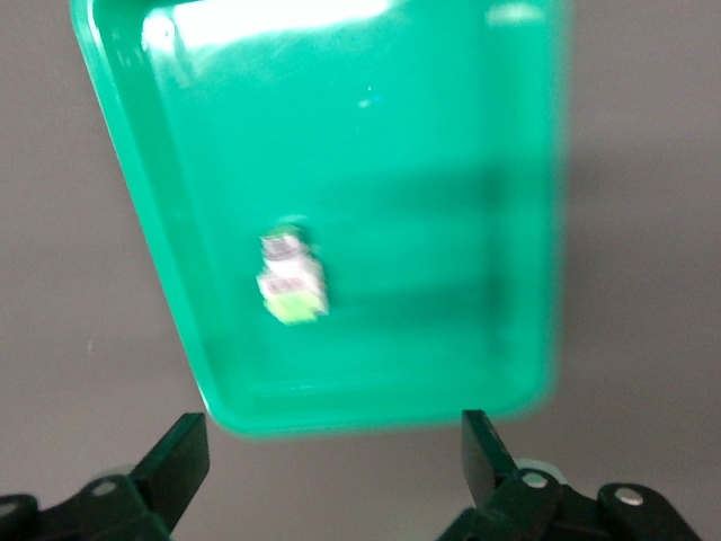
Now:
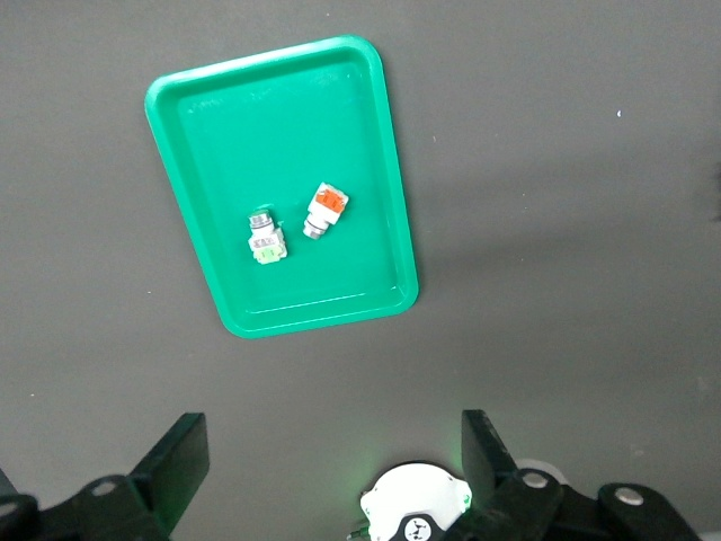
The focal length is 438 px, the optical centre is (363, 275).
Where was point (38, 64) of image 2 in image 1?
out of view
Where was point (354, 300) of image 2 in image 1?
[431, 385]
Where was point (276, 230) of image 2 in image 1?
[310, 264]
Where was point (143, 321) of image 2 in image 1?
[80, 393]
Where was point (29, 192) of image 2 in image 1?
out of view
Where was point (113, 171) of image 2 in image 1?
[23, 142]
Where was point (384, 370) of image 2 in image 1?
[464, 489]
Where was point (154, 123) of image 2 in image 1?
[90, 48]
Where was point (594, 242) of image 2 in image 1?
out of view
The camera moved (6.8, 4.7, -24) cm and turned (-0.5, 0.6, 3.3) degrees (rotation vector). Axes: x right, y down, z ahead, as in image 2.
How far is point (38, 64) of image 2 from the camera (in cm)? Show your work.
In image 1: out of view, so can't triangulate
Depth by eye ~ 48.6 cm
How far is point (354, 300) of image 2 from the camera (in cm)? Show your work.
In image 1: (431, 385)
Lens distortion: small
With the camera's turn undone = (431, 385) rotated by (0.5, -0.6, -3.3) degrees = (432, 377)
Parallax in x = 432 - 354 = 78 px
Pixels from centre = 432 - 363 = 69 px
Depth = (focal length * move right - pixels from centre * move ahead) / parallax = (438 * 6.8 - 69 * (-24)) / 78 = (2978.4 - (-1656)) / 78 = 4634.4 / 78 = 59.4 cm
